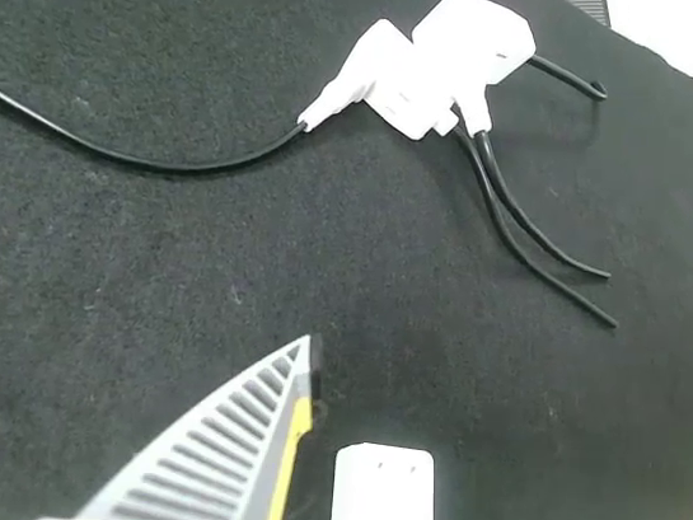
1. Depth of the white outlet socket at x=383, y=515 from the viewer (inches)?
7.2 inches
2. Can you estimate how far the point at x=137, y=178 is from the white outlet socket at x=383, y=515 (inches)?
5.6 inches
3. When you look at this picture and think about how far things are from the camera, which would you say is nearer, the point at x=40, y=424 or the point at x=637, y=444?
the point at x=40, y=424
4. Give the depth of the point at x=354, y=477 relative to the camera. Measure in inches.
7.4 inches
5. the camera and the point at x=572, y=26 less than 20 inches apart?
yes
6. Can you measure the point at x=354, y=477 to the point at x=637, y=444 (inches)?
6.0 inches
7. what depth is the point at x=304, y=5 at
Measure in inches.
11.0 inches
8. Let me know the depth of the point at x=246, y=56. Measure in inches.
10.0 inches
